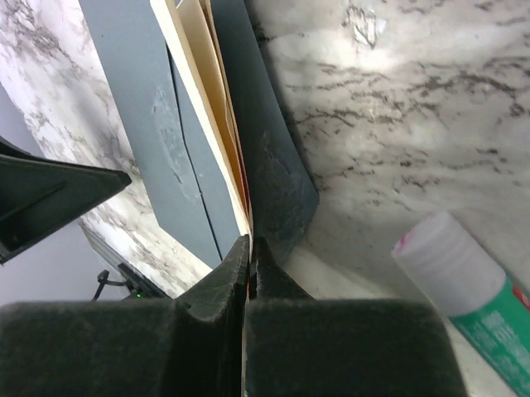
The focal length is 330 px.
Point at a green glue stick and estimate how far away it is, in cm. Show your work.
Location: (464, 283)
Edges: (456, 326), (507, 278)
Span in pixels = √((507 − 456)² + (326 − 278)²) = 70 px
True span ≈ 1.8 cm
Depth = focal length × true span ÷ span in pixels = 330 × 1.8 ÷ 70 = 8.5 cm
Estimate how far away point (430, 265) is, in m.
0.085
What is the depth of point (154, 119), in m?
0.186
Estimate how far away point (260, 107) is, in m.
0.121
